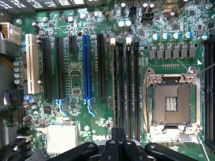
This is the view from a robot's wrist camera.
Jaw opening for the open processor socket seen at x=172, y=102? [cm] Tell me briefly.
7.7 cm
Checking: how far is the open processor socket seen at x=172, y=102 from my camera right now? [cm] Answer in a sentence.
It's about 18.4 cm away.
